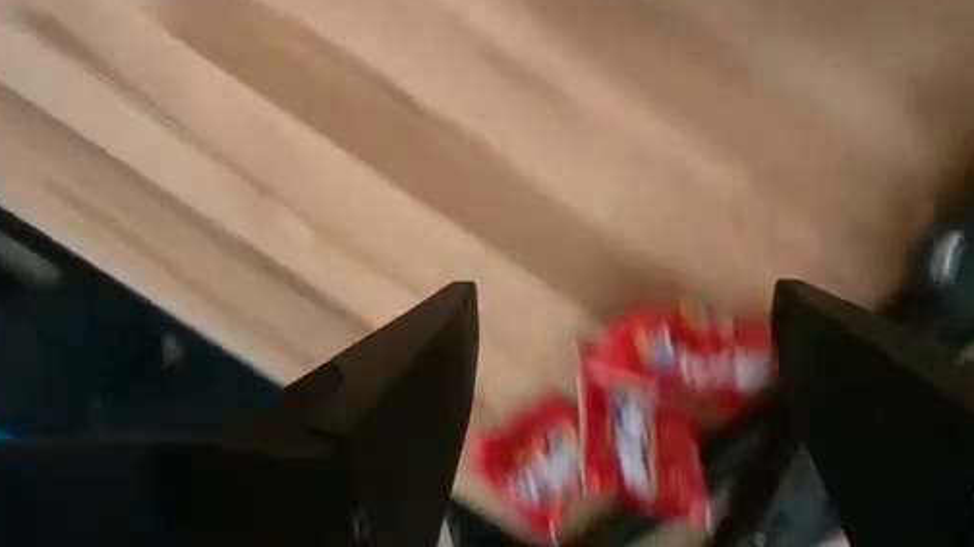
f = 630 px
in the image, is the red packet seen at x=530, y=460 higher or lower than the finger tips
lower

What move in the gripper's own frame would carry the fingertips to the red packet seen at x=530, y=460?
left by 3.4 centimeters / down by 18.8 centimeters / forward by 16.2 centimeters

